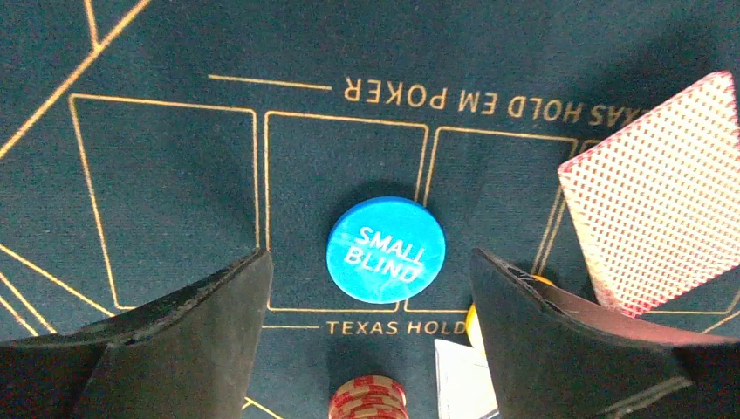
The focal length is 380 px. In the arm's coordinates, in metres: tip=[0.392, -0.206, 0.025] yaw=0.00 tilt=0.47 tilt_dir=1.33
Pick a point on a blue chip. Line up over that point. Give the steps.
Blue chip: at (387, 237)
Where the gripper would land: (365, 248)
Gap right in the picture ~ 0.009 m
Gap up in the picture ~ 0.004 m
Picture right, in the arm's axes = (cos(yaw), sin(yaw)) = (cos(0.00), sin(0.00)) = (1.000, 0.000)
Picture up, in the arm's axes = (-sin(yaw), cos(yaw)) = (0.000, 1.000)
Move = gap right * picture right + gap up * picture up = 0.009 * (1.000, 0.000) + 0.004 * (0.000, 1.000) = (0.009, 0.004) m
Goal = tip + move = (0.392, -0.206) + (0.009, 0.004) = (0.401, -0.202) m
Distance to move = sqrt(0.009**2 + 0.004**2) = 0.010 m
Lined up before moving (within 0.02 m)? 0.010 < 0.02, so yes
